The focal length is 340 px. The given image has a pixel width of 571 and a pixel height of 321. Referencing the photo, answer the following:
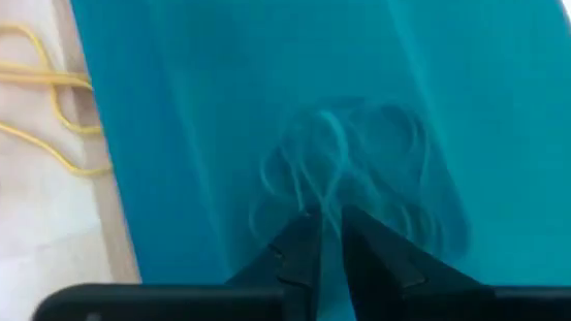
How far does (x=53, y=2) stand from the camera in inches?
6.35

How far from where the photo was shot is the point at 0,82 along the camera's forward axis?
0.500 ft

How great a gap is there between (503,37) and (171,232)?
0.193 m

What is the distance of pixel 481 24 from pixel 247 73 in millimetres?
128

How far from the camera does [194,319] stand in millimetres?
37

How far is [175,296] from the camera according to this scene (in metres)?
0.036

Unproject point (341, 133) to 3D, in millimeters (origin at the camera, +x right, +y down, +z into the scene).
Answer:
(26, -12, 155)

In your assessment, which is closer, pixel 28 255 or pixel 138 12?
pixel 28 255

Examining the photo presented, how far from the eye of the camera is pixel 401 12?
171 millimetres

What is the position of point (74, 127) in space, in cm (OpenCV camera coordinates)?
(-9.1, -1.4, 14.8)

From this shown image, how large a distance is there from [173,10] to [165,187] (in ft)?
0.280

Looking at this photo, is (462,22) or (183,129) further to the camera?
(462,22)

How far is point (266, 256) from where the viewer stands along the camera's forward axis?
0.231 ft

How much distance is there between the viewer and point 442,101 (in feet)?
0.530

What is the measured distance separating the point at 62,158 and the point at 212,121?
0.211 feet

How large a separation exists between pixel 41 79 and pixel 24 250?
73 mm

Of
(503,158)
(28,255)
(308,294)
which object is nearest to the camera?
(308,294)

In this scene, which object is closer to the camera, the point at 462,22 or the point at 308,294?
the point at 308,294

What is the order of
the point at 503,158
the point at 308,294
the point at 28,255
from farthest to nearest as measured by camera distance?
the point at 503,158 → the point at 28,255 → the point at 308,294

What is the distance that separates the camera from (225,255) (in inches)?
5.66

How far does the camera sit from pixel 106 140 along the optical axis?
0.478ft

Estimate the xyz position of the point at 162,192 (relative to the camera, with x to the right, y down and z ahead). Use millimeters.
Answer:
(-53, 14, 147)

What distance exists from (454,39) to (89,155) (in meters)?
0.184
